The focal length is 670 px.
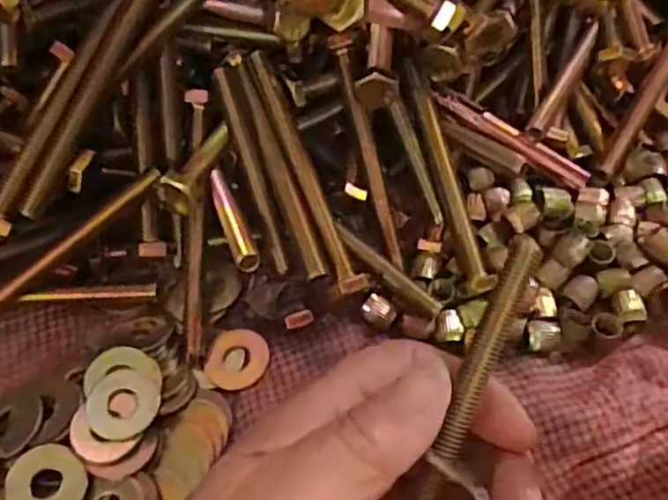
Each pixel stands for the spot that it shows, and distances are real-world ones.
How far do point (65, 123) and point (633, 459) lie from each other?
0.230m

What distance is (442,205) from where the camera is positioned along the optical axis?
0.272m

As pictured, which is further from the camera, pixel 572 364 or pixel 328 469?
pixel 572 364

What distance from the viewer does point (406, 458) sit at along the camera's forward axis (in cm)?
16.4

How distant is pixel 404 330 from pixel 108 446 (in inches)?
4.43

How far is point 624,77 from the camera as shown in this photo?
31.0 cm

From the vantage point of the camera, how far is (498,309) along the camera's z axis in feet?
0.629

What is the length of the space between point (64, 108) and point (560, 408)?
0.673ft

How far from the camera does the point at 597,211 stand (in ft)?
0.917

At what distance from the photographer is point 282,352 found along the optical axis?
252 mm

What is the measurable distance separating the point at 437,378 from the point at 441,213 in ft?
0.374

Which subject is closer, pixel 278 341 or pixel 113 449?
pixel 113 449

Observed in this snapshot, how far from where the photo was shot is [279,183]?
258 millimetres

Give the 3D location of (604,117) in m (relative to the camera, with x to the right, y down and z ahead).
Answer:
(0.128, -0.063, 0.317)

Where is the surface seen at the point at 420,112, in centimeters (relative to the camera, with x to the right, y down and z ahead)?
(3.6, -5.8, 27.9)

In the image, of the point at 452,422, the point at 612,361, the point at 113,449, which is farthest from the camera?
the point at 612,361

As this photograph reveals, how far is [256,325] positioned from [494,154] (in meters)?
0.120

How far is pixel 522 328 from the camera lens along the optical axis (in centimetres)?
25.1

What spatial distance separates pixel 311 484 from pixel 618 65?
0.250 metres

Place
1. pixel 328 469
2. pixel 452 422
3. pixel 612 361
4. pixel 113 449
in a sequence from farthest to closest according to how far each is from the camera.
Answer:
pixel 612 361 → pixel 113 449 → pixel 452 422 → pixel 328 469

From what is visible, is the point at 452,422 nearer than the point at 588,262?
Yes

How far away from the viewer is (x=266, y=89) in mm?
266

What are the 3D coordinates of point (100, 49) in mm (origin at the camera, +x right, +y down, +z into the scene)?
(-84, -73, 241)
